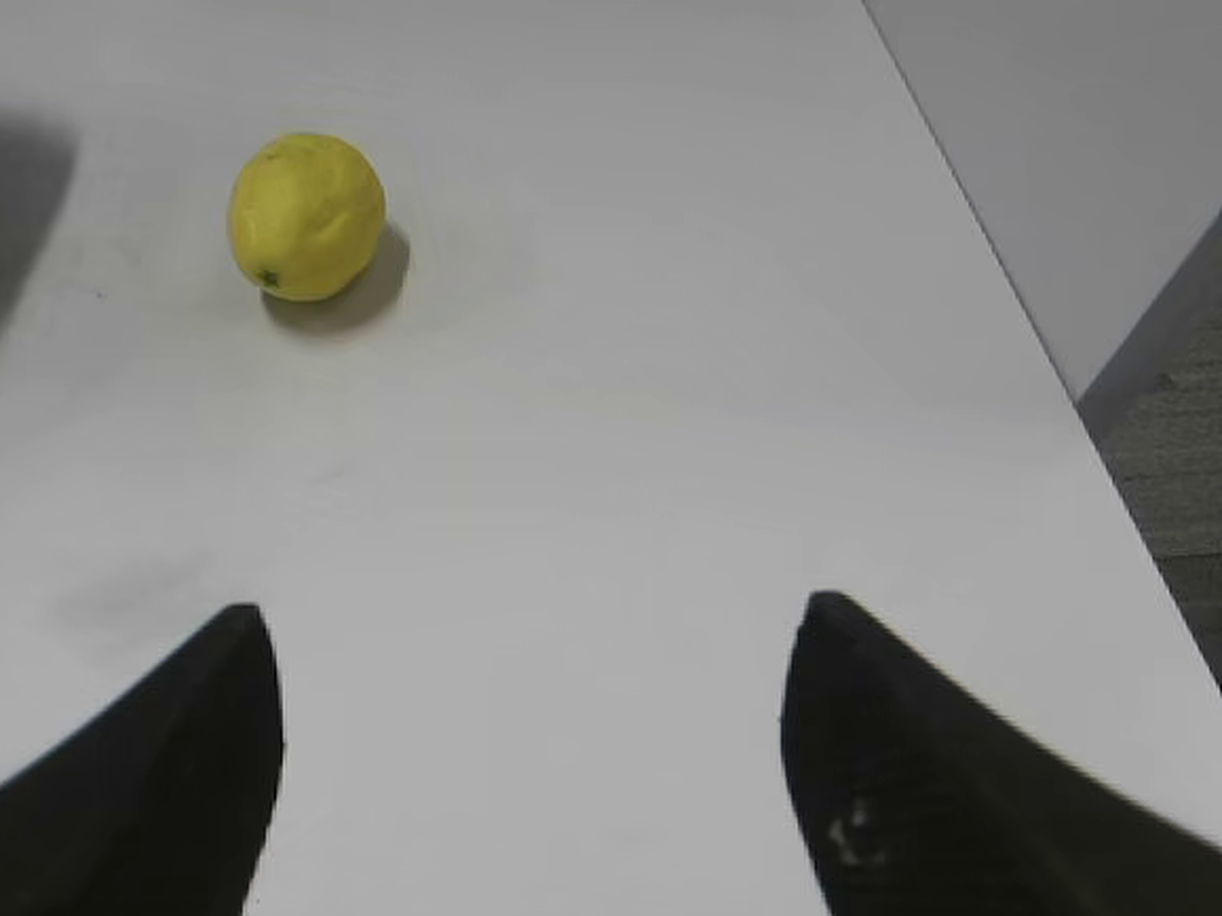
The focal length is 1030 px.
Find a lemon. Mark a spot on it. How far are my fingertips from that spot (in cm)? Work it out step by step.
Where the fingertips would meet: pixel (541, 685), depth ~ 12.1 cm
Lemon: pixel (309, 218), depth ~ 39.1 cm
Forward = object depth - fingertip depth = 39.1 - 12.1 = 27.0 cm
Right of the fingertips ~ -9.0 cm
Down from the fingertips ~ -12.0 cm
Straight-line distance = sqrt(forward**2 + right**2 + down**2) = sqrt(27.0**2 + (-9.0)**2 + (-12.0)**2) = 30.9 cm
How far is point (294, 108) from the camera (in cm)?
50.8
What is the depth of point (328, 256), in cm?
39.7
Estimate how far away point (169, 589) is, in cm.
35.2
